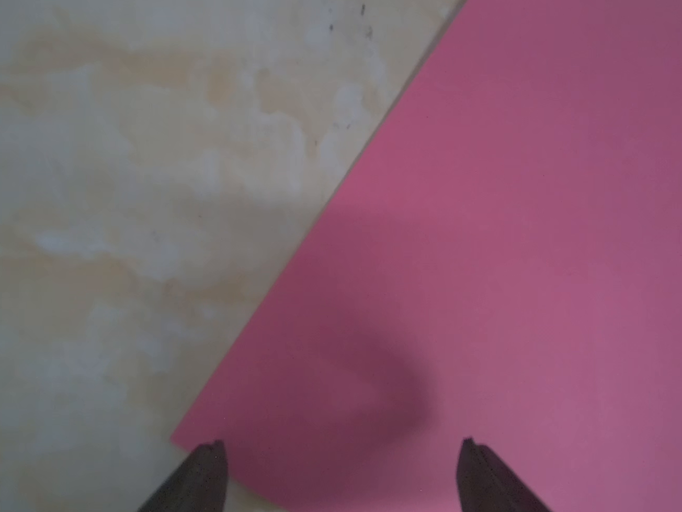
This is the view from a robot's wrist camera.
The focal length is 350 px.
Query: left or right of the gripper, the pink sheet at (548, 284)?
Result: right
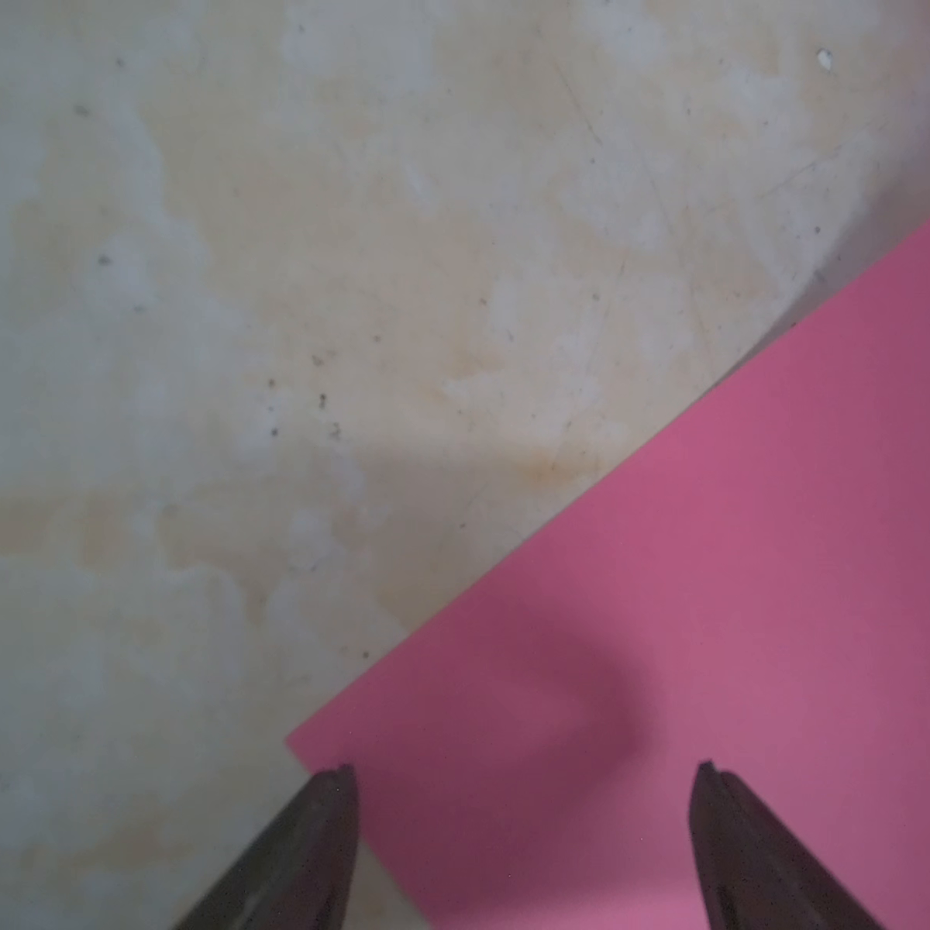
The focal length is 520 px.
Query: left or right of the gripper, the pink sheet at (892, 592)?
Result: right
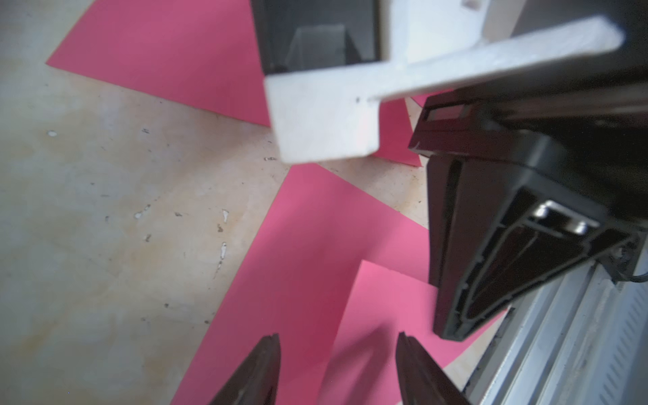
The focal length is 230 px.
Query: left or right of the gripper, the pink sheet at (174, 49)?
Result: left
